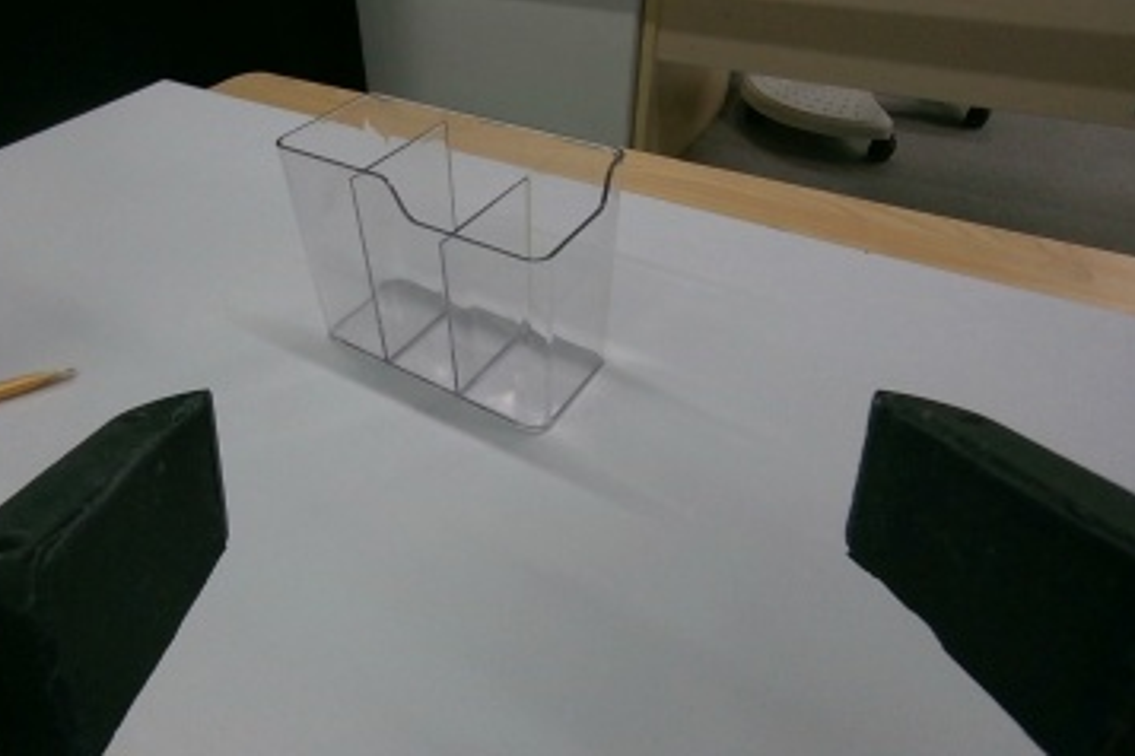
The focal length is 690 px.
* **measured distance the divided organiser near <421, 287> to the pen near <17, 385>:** 20.5 centimeters.
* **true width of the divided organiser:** 13.3 centimeters.
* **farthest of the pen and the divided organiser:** The pen.
